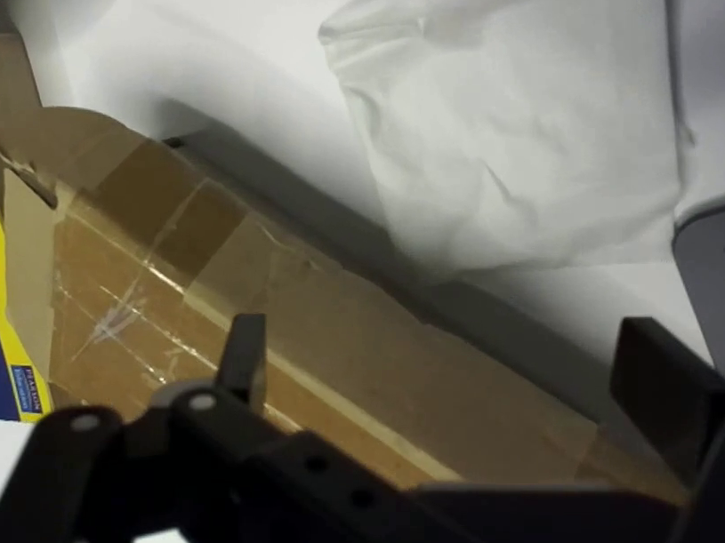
Question: pixel (478,5) vs pixel (36,484), which is further away
Tell me briefly.
Answer: pixel (478,5)

Question: 5 inches: is the white napkin at pixel (524,139) farther than that from the camera? Write 1 for yes and 0 for no.
Answer: 1

Question: What's the range from the camera to pixel (638,134) (inches)? Tell me briefly.
Answer: Maybe 8.9 inches.

Question: How far off is pixel (680,77) from whoever took this picture (inches)? Tell me briefly.
Answer: Depth: 8.6 inches.

